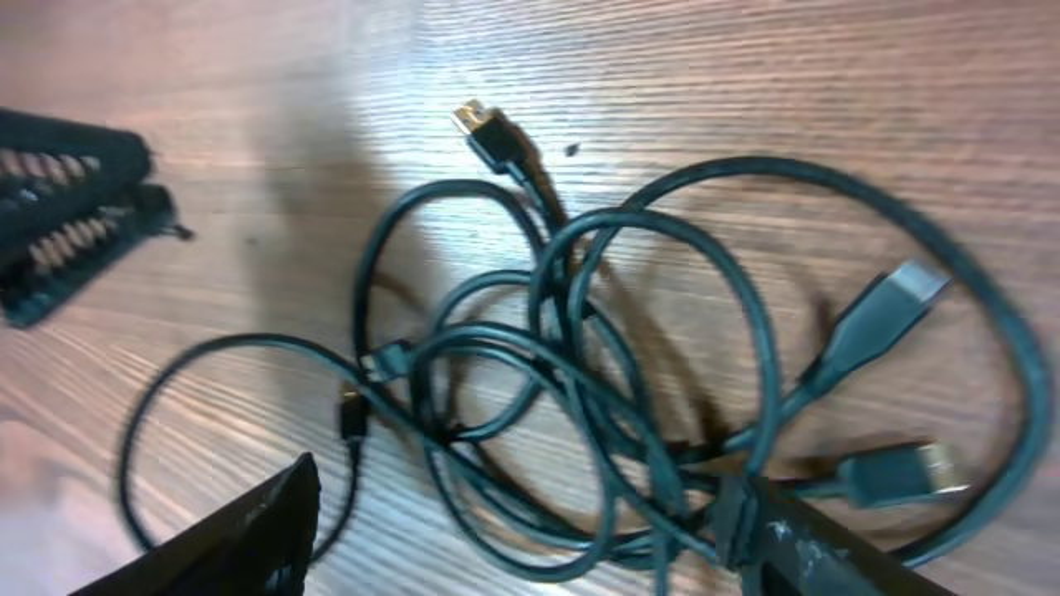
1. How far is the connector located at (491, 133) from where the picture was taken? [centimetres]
The connector located at (491, 133) appears at a camera distance of 20.5 cm.
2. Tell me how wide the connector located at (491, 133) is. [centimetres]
A grasp on the connector located at (491, 133) requires a jaw opening of about 1.8 cm.
